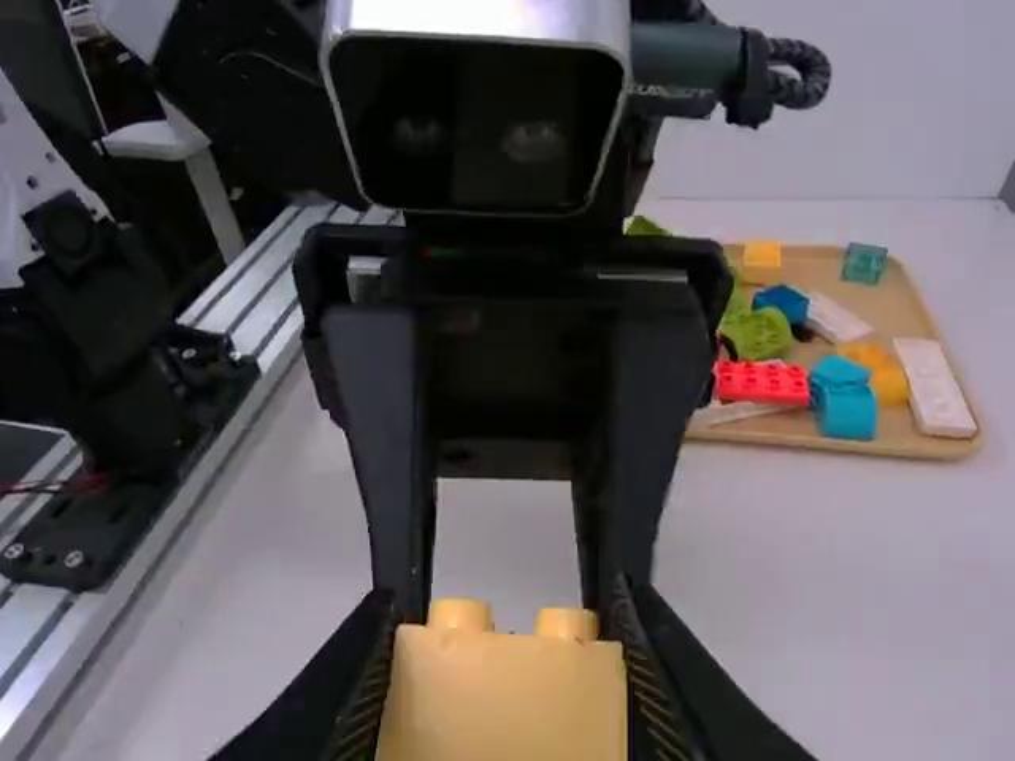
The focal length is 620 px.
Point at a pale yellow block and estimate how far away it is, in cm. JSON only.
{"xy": [487, 696], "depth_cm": 8.1}
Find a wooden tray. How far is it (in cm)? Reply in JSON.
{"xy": [890, 305], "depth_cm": 54.0}
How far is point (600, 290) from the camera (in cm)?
13.3
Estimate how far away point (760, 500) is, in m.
0.402
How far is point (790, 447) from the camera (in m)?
0.433
